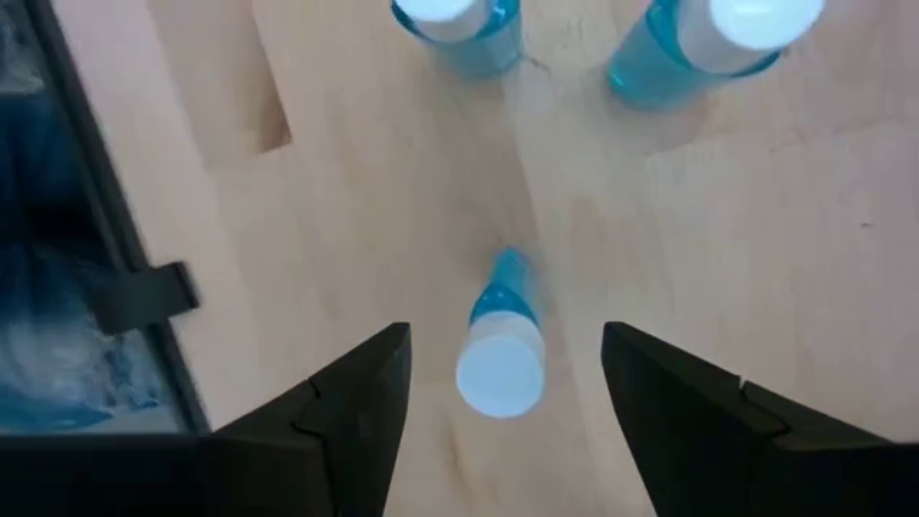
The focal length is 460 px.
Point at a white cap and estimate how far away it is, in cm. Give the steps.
Pixel: (498, 366)
Endpoints: (499, 312), (499, 417)
Span in pixels = 417 - 312 = 105 px
True span ≈ 2.5 cm
Depth = focal length · true span / span in pixels = 460 · 2.5 / 105 = 11.0 cm
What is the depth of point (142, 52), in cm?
20.8
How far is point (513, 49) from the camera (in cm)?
16.6
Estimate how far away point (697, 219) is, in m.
0.193
